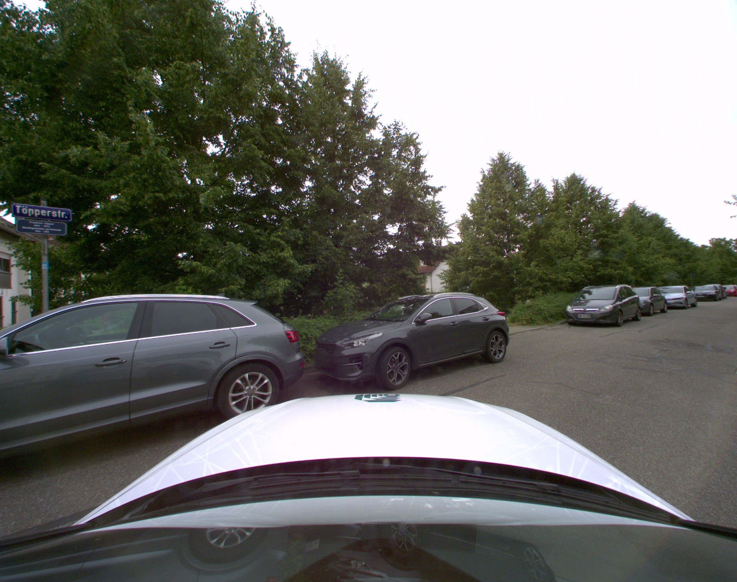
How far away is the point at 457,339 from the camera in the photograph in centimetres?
499

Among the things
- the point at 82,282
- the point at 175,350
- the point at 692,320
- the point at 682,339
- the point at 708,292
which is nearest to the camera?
the point at 175,350

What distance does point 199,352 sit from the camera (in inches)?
122

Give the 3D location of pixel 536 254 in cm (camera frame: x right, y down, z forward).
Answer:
(941, -200, 1592)

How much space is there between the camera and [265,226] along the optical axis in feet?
28.0

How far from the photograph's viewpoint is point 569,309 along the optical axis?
1134cm

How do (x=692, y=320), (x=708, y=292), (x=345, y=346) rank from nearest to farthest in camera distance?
1. (x=345, y=346)
2. (x=692, y=320)
3. (x=708, y=292)

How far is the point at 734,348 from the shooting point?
6651 millimetres

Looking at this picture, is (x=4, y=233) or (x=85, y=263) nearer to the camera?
(x=85, y=263)

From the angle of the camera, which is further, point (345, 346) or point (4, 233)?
point (4, 233)

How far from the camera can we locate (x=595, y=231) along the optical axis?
2047 centimetres

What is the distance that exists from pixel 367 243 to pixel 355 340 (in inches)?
239

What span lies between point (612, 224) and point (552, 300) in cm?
1277

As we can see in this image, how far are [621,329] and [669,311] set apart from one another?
32.2ft

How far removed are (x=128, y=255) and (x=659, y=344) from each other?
49.8 feet

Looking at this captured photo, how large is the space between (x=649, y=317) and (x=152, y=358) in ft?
59.5

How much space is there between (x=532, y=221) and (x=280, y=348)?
18458 mm

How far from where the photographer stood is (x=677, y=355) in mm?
6058

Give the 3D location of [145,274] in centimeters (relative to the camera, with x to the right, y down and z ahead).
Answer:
(-608, -39, 735)

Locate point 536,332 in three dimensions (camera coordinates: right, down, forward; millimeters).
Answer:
(5749, 1517, 9713)

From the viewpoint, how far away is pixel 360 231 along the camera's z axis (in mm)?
9638

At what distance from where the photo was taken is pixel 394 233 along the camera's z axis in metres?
11.3

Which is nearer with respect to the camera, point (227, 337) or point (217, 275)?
point (227, 337)
